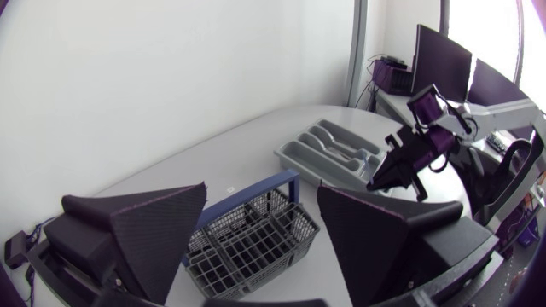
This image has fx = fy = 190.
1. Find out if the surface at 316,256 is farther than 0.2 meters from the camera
Yes.
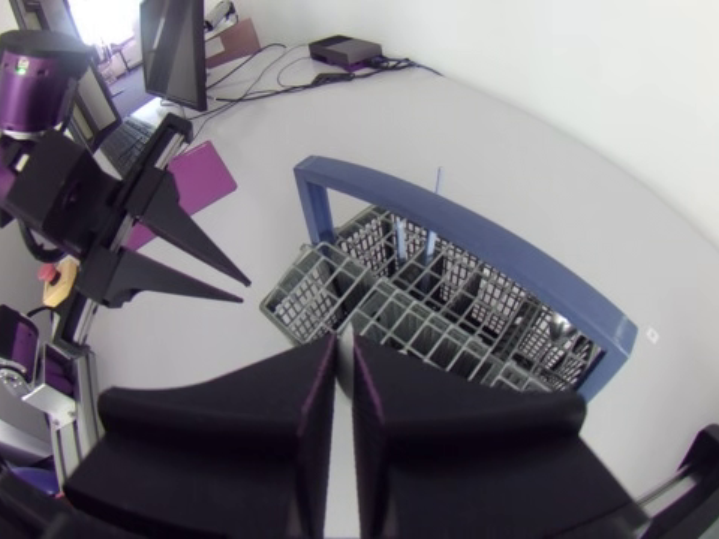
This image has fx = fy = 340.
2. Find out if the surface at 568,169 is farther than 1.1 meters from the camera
No.
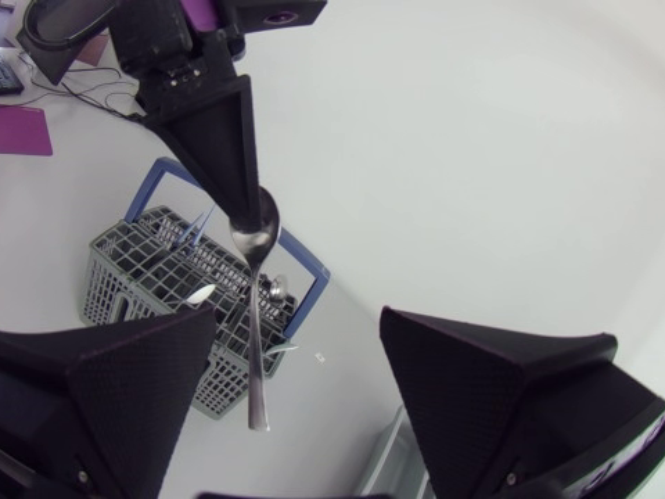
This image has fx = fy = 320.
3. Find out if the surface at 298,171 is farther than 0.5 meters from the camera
Yes.
